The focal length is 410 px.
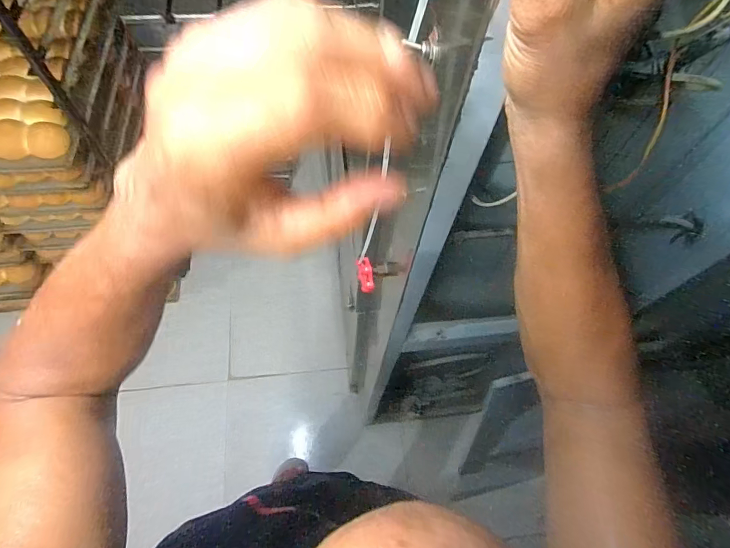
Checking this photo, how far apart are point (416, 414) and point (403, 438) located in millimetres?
89

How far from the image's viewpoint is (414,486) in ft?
4.263

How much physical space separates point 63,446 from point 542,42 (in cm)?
34.1

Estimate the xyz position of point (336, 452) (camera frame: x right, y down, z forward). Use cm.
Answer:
(-9.9, 60.5, 138.1)

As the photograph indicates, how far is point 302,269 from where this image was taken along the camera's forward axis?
63.67 inches

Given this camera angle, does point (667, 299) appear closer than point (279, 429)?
Yes

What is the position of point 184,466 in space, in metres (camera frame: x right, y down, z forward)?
(-0.578, 0.616, 1.299)

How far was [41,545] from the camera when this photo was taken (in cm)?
20.4

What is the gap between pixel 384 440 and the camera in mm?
1301

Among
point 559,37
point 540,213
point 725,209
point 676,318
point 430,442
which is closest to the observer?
point 559,37

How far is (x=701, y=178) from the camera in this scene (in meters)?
0.518

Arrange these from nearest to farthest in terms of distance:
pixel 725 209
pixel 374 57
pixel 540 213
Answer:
pixel 374 57 < pixel 540 213 < pixel 725 209

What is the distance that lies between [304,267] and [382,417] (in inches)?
25.65

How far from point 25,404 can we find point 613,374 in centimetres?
39.8

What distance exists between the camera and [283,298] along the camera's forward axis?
1616mm

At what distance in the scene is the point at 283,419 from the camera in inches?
58.37

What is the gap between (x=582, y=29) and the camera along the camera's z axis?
0.173 m

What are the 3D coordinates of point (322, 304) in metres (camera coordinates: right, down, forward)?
(-0.171, 0.125, 1.632)

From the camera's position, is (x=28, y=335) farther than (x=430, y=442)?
No

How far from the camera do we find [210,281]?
63.25 inches

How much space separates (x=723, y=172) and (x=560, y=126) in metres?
0.437

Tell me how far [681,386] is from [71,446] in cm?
67.2
